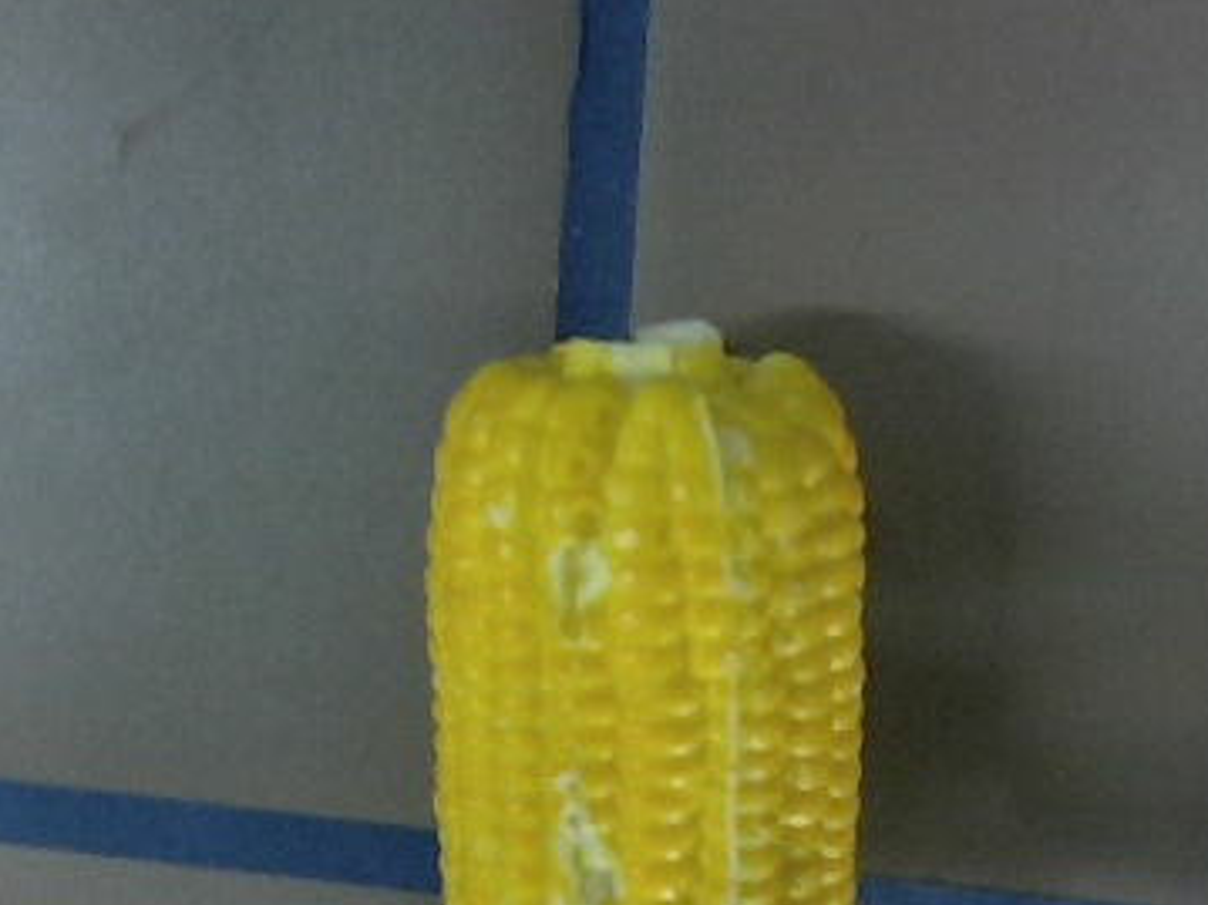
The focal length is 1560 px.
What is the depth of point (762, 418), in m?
0.170
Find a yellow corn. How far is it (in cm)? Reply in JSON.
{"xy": [647, 499], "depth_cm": 16.4}
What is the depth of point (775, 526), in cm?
16.6
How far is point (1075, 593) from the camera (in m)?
0.208
